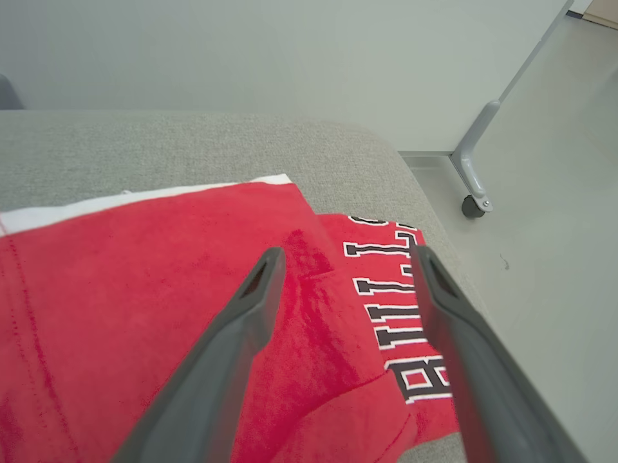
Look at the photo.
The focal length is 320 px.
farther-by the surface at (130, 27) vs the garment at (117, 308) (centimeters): 30.4
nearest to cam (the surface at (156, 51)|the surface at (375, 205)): surface at (375, 205)
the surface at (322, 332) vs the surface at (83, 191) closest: surface at (322, 332)
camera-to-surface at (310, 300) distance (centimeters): 18.3
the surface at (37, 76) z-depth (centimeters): 50.3
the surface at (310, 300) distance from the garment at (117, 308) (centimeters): 10.0
